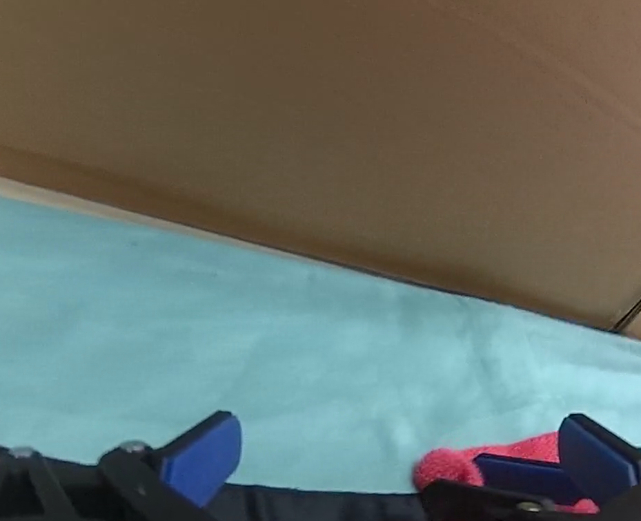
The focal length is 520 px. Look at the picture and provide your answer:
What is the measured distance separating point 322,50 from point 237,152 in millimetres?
72

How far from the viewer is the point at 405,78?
0.853ft

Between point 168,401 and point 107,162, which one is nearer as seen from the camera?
point 168,401

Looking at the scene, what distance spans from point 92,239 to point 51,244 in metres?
0.02

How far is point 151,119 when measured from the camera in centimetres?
25.8

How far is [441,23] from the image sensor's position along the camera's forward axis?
9.49 inches

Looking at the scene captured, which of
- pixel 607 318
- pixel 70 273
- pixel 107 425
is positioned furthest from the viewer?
pixel 607 318

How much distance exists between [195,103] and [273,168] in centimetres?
5.9

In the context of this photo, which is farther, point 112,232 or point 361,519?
point 112,232

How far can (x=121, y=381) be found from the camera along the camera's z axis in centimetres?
20.0

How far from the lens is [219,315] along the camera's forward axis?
9.97 inches

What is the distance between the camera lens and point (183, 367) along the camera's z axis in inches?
8.69

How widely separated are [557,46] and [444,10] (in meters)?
0.07

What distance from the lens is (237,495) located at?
181mm

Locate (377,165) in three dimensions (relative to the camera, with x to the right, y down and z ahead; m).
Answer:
(0.032, -0.055, 0.292)

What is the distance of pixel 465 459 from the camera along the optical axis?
21.0cm

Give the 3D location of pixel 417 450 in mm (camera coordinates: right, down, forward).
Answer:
(45, 91, 233)

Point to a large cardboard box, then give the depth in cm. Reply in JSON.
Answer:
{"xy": [390, 76], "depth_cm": 25.8}

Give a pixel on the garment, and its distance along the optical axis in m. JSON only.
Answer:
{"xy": [444, 466], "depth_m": 0.209}
